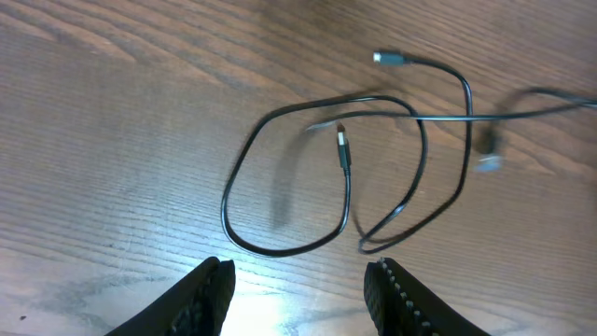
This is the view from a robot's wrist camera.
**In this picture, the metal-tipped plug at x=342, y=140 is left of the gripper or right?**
Right.

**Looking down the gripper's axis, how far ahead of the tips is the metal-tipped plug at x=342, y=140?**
203 millimeters.

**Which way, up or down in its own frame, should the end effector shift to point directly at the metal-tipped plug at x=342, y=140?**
Down.

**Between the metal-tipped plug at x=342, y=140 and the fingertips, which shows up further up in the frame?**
The metal-tipped plug at x=342, y=140.

